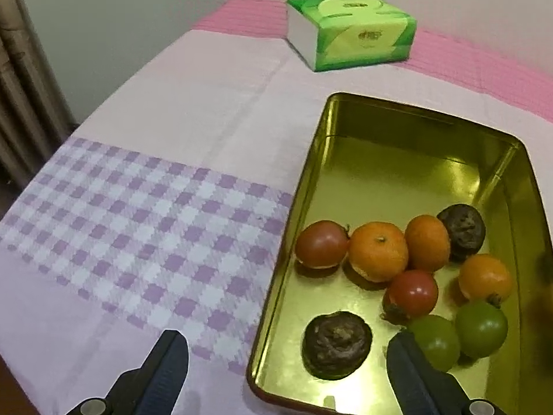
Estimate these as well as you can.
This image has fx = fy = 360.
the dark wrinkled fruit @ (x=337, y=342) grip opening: 0.037 m
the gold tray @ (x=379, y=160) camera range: 0.290 m
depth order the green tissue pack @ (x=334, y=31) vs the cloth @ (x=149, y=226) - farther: The green tissue pack
